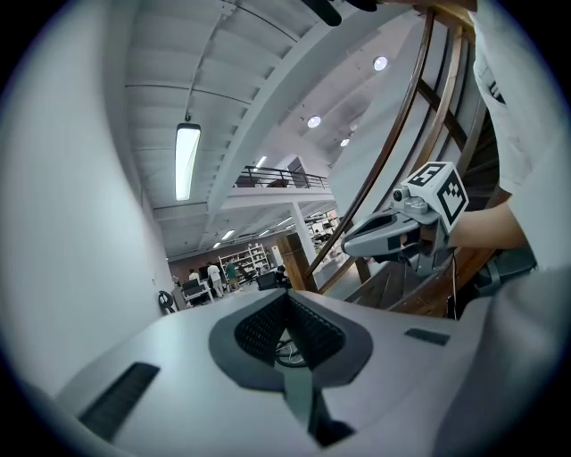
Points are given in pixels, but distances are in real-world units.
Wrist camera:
(1) Distance between the spot at (240, 172) and the spot at (327, 230) please
Tell me briefly.
Solution: I get 4.09m.
(2) From the camera, how far is the spot at (348, 217)? Tell me briefly.
Solution: Its depth is about 0.80m.
(3) Answer this for the image: the spot at (240, 172) closer to the camera than the spot at (291, 189)? (Y/N)
Solution: Y.
